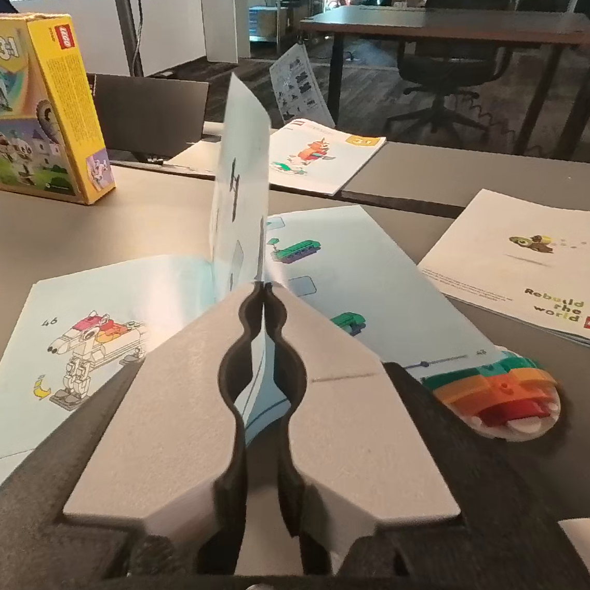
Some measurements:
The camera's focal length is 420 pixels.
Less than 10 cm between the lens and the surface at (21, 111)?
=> no
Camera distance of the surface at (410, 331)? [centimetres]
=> 24.6
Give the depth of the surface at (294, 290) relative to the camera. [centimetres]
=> 27.1
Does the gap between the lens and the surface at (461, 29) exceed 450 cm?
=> no
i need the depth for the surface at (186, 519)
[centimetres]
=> 6.4
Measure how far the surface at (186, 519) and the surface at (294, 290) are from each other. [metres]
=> 0.211
